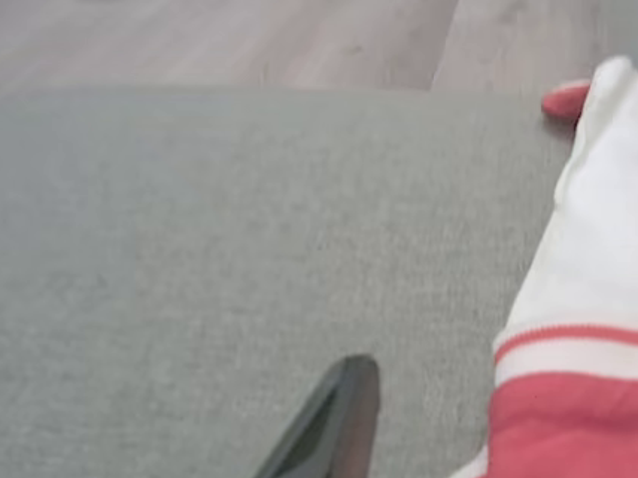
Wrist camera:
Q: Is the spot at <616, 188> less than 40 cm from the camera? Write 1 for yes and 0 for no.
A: 1
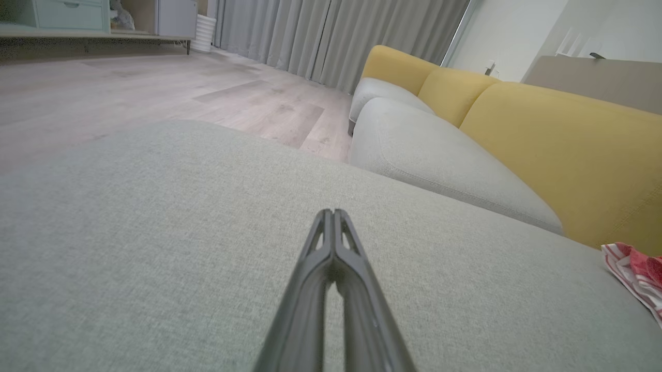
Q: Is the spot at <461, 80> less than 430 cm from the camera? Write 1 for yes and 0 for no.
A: 1
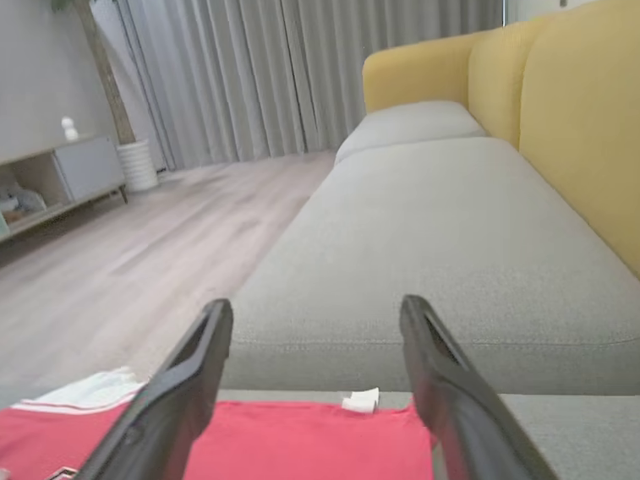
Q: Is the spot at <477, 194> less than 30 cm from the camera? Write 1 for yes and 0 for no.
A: 0
